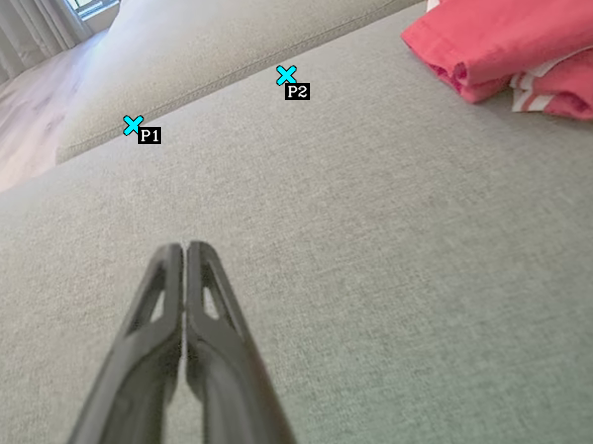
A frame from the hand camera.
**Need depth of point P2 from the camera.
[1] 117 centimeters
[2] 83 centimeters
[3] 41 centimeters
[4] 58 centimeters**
3

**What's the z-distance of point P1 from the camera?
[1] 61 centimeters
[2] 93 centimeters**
1

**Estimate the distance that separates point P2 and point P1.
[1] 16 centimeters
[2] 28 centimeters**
2

